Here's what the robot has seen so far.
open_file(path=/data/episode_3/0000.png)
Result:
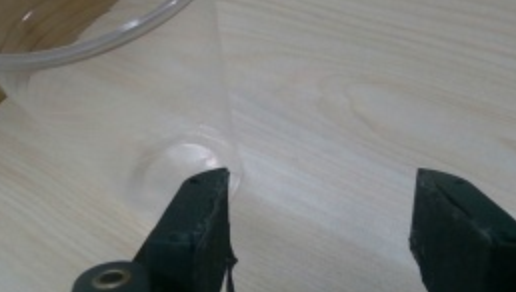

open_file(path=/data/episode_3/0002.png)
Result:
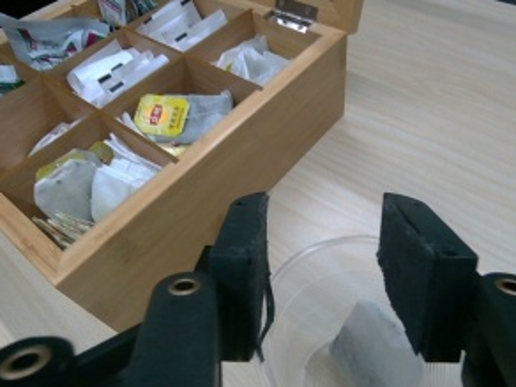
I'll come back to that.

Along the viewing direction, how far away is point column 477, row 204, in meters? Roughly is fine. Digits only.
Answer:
0.25
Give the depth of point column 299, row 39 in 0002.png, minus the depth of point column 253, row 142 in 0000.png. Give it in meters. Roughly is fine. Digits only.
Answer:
0.09
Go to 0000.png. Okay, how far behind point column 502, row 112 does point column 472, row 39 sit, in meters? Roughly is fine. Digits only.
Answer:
0.03
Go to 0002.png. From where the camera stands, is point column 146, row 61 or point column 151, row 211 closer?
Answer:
point column 151, row 211
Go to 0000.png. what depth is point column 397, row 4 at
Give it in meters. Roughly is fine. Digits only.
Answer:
0.23
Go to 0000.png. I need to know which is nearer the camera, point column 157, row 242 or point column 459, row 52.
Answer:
point column 157, row 242
